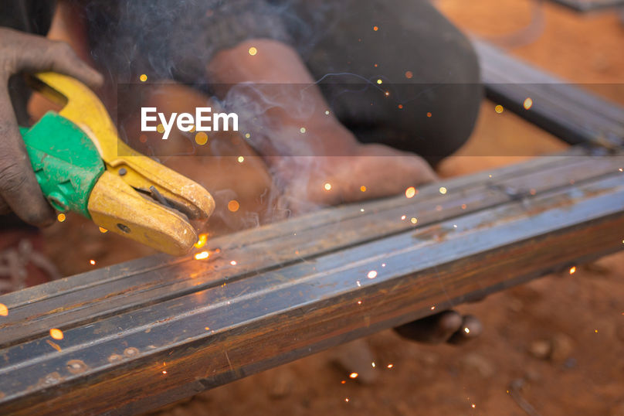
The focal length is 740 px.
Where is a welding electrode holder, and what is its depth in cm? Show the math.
Location: (107, 171)
Endpoints: (31, 82), (192, 244)
Size in the image = √((192 - 31)² + (244 - 82)²) = 228 px
Actual size ≈ 13.5 cm
Depth = focal length · actual size / size in the image = 740 · 13.5 / 228 = 43.8 cm
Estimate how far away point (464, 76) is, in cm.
64.1
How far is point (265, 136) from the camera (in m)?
0.59
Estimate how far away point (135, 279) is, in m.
0.44
